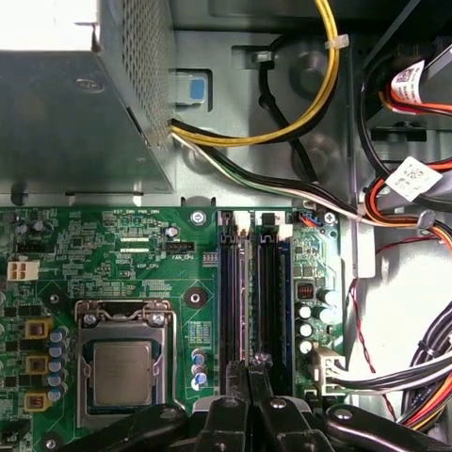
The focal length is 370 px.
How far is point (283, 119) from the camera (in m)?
0.219
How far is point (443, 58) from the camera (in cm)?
14.5
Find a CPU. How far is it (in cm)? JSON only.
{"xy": [122, 373], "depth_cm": 19.2}
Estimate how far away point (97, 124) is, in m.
0.101
